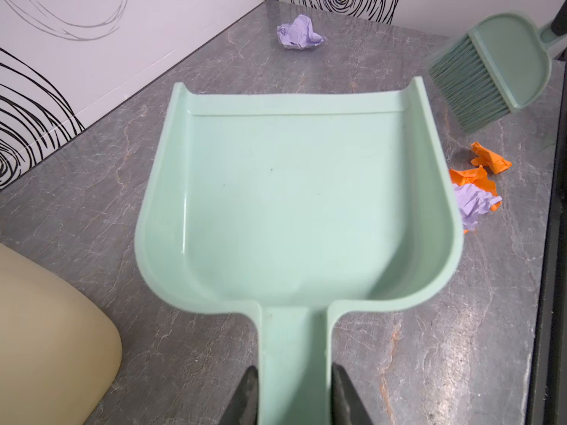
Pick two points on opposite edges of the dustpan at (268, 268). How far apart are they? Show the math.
Actual span ≈ 12.5 cm
Endpoints: (140, 272), (458, 264)
Span in the image = √((458 − 140)² + (272 − 264)²) = 318 px
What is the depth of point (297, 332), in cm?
8.7
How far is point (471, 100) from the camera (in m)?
0.36
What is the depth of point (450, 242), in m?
0.10
